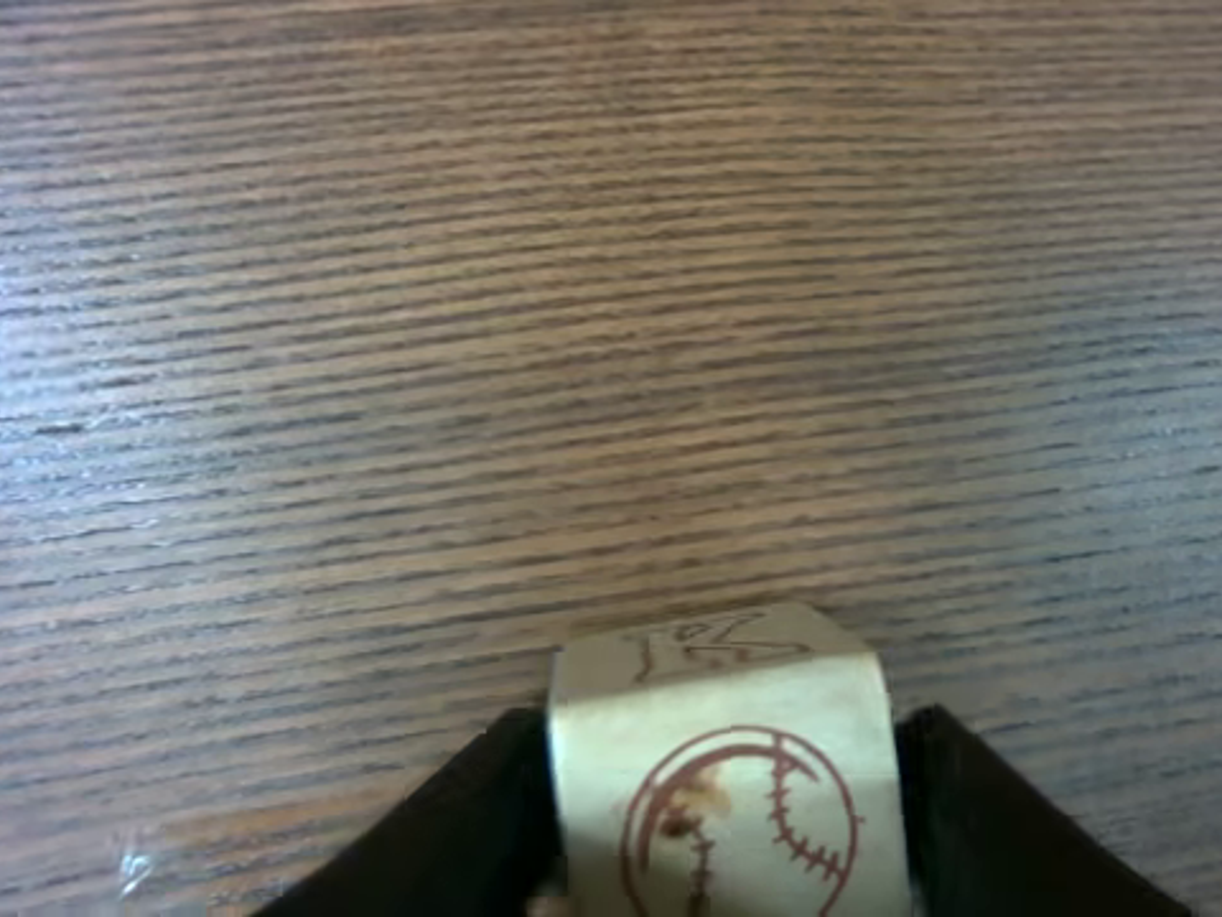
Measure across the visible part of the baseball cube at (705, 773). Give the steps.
Real size ≈ 3.1 cm
Edges: (555, 788), (894, 755)
Apparent size = √((894 − 555)² + (788 − 755)²) = 341 px
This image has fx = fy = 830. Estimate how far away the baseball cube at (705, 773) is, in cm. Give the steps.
Distance = focal length × real size ÷ apparent size = 830 × 3.1 ÷ 341 = 7.5 cm
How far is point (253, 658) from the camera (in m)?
0.097
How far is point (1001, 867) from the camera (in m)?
0.063
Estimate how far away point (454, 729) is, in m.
0.101
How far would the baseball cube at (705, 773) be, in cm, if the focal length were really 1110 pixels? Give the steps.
Distance = focal length × real size ÷ apparent size = 1110 × 3.1 ÷ 341 = 10.1 cm
